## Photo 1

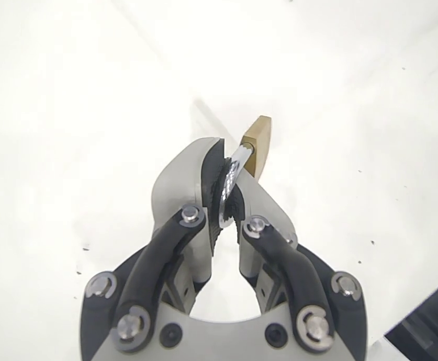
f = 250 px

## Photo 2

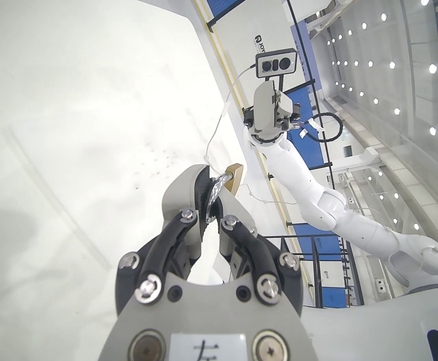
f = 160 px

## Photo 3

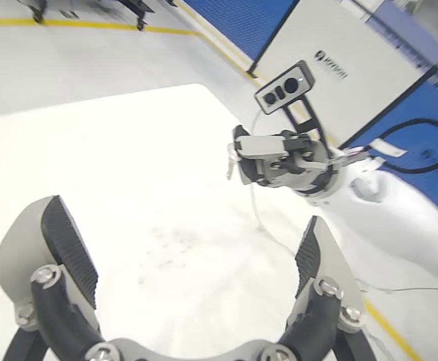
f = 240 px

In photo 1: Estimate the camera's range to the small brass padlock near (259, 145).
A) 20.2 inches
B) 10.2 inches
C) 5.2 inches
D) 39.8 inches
C
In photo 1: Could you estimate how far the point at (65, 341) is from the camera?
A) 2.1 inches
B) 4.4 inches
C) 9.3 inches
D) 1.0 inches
C
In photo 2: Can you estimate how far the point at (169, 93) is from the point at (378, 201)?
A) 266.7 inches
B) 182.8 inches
A
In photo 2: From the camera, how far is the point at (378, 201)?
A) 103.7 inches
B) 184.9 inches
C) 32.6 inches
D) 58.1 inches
B
